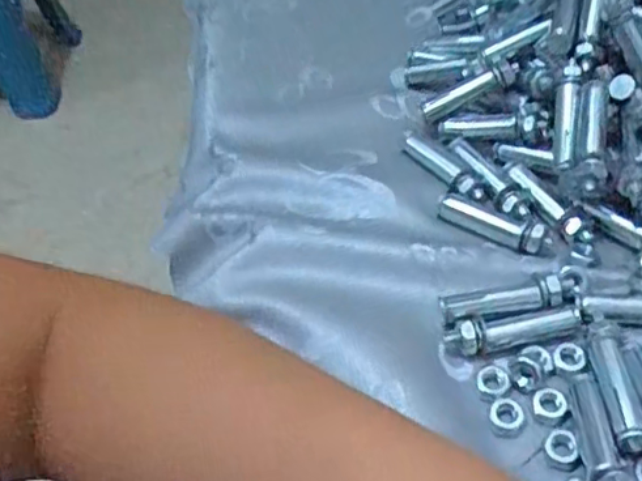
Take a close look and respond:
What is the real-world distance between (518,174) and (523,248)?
4.7 centimetres

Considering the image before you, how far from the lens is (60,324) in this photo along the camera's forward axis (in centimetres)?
26.5

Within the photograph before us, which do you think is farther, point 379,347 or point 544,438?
point 379,347

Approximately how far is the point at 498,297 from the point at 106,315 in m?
0.154

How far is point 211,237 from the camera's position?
0.347 m

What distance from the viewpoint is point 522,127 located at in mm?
352

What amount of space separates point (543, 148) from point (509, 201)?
0.045m

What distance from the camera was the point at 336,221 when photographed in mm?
339

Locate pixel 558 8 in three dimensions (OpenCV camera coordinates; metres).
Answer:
(0.118, -0.115, 0.362)

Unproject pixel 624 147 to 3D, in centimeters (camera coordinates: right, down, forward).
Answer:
(13.1, -4.0, 31.5)

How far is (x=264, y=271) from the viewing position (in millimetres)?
322

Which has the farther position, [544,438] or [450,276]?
[450,276]

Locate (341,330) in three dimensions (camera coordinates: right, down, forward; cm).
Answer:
(0.9, 3.8, 30.9)

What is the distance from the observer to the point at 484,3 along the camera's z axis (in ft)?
1.350

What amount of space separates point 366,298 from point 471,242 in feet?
0.183

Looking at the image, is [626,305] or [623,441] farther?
[626,305]

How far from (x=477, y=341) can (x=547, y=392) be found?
0.033 m

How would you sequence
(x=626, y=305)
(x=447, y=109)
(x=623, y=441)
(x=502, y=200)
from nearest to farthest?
(x=623, y=441)
(x=626, y=305)
(x=502, y=200)
(x=447, y=109)

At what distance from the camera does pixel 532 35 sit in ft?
1.211

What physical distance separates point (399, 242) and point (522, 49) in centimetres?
12.3

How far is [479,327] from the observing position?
29.2 centimetres

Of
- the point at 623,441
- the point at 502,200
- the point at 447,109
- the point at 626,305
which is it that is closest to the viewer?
the point at 623,441

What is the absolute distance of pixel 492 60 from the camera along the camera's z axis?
0.375 metres
